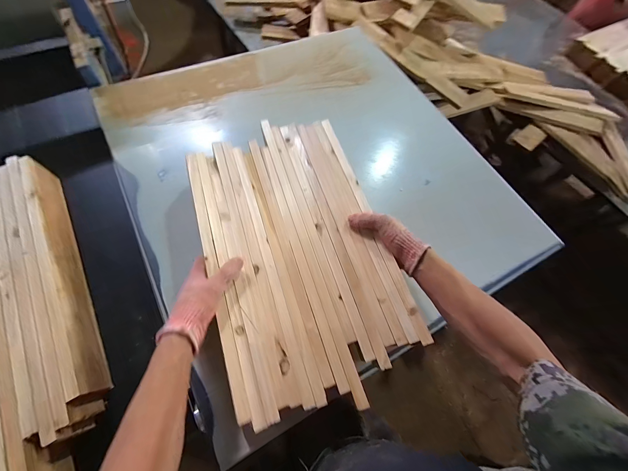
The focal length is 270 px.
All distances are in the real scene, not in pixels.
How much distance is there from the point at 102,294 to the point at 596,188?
163.1cm

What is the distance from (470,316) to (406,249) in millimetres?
137

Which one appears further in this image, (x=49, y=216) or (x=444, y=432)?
(x=444, y=432)

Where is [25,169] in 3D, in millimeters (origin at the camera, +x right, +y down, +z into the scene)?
(-559, -129, 524)

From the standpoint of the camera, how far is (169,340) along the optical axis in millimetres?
349

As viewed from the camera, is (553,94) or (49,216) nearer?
(49,216)

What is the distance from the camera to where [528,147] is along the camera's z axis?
1125mm

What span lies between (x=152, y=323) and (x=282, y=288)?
10.16 inches

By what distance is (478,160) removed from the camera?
74.1 centimetres

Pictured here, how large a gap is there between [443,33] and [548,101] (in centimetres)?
52.9

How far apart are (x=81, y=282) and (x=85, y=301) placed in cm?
4.0

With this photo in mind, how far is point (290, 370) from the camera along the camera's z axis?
41.2 cm

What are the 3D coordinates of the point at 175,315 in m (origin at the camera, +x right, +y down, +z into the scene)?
(-0.192, 0.110, 0.373)

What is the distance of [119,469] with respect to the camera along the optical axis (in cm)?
27.4

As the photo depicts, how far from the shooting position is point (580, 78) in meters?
1.31

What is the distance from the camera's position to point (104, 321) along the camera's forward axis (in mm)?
497

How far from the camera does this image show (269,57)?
81.4 cm

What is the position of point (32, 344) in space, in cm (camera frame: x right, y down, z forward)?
(-42.7, 16.5, 40.9)

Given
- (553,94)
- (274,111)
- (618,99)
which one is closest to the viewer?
(274,111)

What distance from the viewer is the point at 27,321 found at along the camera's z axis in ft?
1.39

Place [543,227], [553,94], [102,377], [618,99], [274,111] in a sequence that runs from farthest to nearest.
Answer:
[618,99]
[553,94]
[274,111]
[543,227]
[102,377]

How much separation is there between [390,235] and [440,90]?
31.16 inches

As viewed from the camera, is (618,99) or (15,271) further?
(618,99)
